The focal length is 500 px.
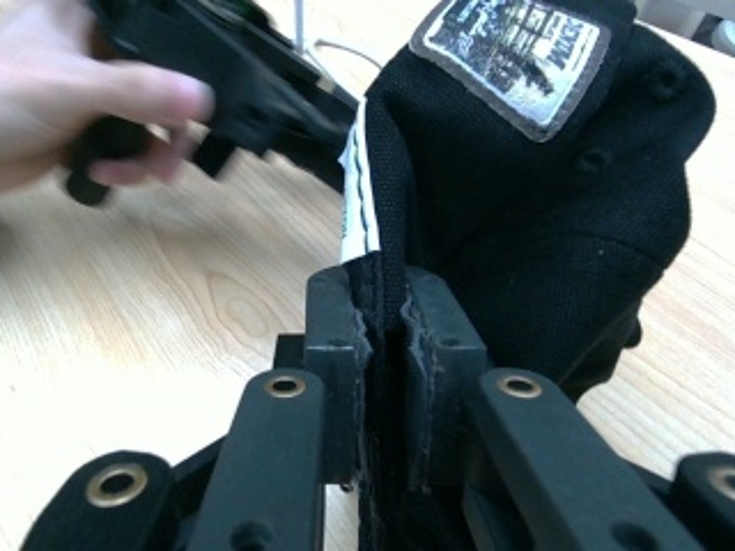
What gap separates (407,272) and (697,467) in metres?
0.06

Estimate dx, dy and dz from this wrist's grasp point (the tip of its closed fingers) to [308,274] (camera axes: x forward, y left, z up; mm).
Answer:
(130, 29, 7)

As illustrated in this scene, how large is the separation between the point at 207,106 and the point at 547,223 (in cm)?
12.2

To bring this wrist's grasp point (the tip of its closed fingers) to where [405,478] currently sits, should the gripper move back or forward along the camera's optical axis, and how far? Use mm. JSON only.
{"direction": "back", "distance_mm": 22}

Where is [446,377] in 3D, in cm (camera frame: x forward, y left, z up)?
(7.8, -1.2, -1.6)

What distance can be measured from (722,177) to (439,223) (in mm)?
284

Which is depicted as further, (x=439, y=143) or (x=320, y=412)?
(x=439, y=143)

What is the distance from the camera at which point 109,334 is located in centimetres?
21.0

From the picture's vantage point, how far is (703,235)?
28.9cm

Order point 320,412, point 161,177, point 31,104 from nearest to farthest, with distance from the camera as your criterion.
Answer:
1. point 320,412
2. point 31,104
3. point 161,177

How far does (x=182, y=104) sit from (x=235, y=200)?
0.347ft

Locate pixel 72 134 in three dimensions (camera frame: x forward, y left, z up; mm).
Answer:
(189, 117, 56)

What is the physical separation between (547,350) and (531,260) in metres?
0.02

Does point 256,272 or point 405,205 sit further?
point 256,272

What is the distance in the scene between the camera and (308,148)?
0.610 feet

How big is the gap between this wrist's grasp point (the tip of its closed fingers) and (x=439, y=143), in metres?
0.04

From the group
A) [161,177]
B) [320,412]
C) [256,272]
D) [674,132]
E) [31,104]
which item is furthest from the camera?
[256,272]

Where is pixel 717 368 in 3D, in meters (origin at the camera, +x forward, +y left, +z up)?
(0.232, -0.154, -0.041)

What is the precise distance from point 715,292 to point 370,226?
23.8 cm

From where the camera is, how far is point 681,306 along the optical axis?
25.4 cm

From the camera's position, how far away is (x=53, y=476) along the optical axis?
0.556 ft

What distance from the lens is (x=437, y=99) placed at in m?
0.11

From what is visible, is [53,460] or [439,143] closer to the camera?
[439,143]

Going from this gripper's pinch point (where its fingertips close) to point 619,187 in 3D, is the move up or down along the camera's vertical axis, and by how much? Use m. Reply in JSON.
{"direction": "up", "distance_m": 0.023}

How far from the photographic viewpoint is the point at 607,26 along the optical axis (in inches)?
3.84

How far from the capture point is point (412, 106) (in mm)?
113

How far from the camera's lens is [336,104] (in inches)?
9.31
